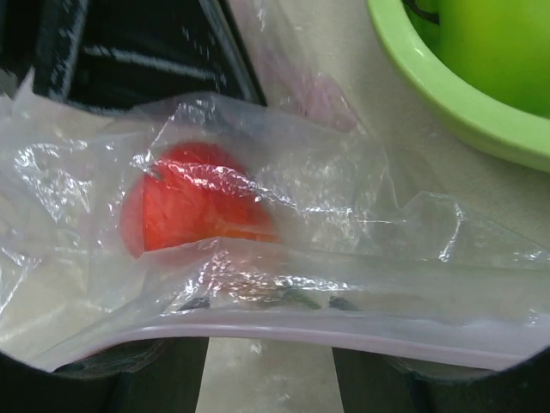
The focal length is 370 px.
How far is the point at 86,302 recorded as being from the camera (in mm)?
204

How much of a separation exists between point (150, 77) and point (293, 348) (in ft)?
0.43

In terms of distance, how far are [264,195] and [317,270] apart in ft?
0.15

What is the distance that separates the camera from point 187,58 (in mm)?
133

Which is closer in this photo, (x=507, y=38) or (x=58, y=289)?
(x=507, y=38)

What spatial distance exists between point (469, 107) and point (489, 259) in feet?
0.34

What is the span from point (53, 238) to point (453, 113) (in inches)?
8.40

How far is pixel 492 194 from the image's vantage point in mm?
161

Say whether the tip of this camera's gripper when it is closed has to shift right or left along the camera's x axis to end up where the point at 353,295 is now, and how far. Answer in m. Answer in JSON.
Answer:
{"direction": "right", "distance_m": 0.041}

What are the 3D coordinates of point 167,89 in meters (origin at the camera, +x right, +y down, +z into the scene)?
(-0.041, -0.044, 0.140)

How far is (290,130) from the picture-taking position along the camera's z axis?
0.19 m

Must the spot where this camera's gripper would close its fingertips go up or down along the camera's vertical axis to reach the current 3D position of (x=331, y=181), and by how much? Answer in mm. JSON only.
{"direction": "up", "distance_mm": 50}

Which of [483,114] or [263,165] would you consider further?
[263,165]

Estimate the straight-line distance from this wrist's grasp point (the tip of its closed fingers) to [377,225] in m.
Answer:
0.07

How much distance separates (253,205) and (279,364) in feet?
0.25

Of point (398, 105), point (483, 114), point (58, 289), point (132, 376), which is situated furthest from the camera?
point (58, 289)

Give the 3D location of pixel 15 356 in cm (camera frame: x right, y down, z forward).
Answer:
(-14.3, 8.3, 20.1)

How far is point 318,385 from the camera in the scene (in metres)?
0.17

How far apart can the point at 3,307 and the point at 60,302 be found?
0.115 feet

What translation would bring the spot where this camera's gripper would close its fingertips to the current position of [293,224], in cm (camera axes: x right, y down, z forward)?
(1.3, -2.9, 4.3)

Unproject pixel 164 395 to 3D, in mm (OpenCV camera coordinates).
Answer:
(-23, 39, 77)

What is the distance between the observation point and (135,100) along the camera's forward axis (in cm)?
14.0

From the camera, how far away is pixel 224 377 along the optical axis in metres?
0.18

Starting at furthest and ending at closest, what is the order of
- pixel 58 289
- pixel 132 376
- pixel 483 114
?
pixel 58 289 → pixel 483 114 → pixel 132 376

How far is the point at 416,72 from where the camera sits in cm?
9.6

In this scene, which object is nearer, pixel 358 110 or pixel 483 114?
pixel 483 114

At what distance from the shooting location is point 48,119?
22.2cm
